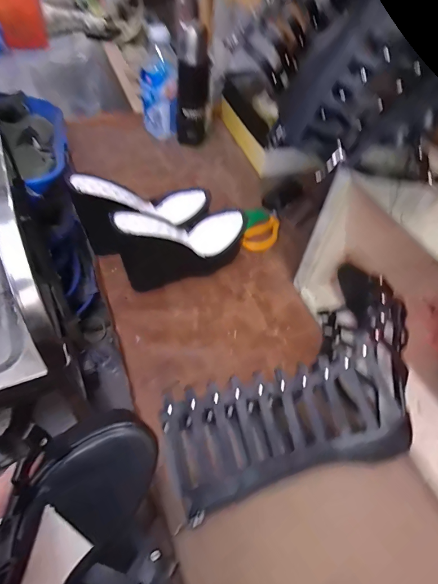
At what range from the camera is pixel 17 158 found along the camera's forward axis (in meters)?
0.794

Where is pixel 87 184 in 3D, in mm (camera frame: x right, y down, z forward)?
(-193, -158, 508)

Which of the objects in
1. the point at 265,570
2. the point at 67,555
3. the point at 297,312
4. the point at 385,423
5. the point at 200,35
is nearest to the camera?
the point at 67,555

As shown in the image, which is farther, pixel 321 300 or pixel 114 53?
pixel 114 53

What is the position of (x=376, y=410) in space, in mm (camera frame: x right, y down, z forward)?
(179, 134, 395)

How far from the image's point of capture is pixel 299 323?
0.539m

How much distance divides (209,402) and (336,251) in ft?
0.949

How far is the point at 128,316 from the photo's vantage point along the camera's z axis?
0.524m

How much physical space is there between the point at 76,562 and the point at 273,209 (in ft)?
2.012

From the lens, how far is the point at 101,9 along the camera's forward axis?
1.233 metres

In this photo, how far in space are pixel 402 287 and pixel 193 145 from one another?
55.9 cm

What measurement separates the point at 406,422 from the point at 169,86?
76.0 centimetres

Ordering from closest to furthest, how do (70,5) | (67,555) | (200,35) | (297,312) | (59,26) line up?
(67,555) < (297,312) < (200,35) < (70,5) < (59,26)

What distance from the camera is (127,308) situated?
53.4 centimetres

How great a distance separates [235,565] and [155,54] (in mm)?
865

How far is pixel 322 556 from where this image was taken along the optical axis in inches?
13.89

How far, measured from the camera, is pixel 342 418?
0.398 meters

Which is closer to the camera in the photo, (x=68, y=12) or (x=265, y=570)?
(x=265, y=570)

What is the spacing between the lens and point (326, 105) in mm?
385

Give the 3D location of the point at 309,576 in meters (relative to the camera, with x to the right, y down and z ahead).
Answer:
(0.089, 0.280, 0.343)

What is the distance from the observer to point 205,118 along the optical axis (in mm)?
822
